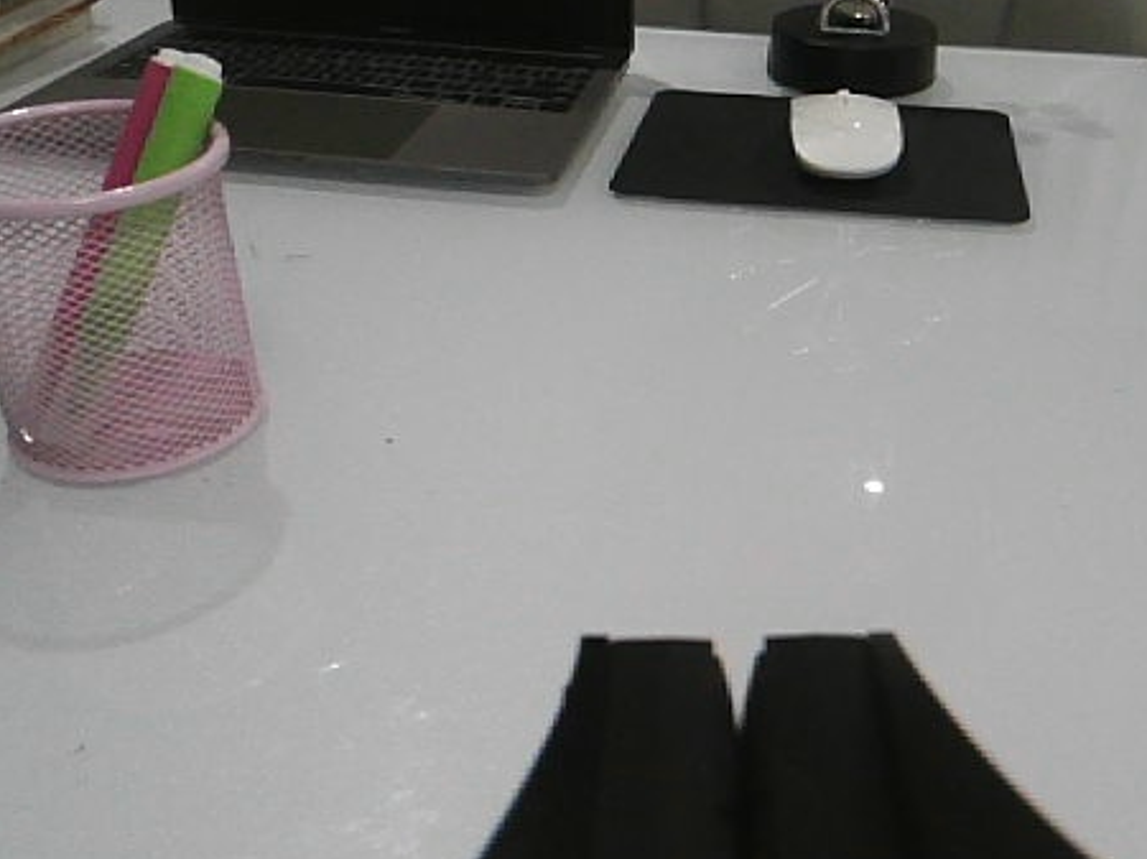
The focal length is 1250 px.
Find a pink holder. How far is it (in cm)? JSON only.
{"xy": [98, 296], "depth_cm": 37.9}
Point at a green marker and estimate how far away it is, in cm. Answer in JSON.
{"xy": [177, 118], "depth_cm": 40.1}
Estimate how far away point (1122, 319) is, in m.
0.527
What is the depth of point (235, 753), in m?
0.316
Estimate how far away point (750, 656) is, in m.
0.349
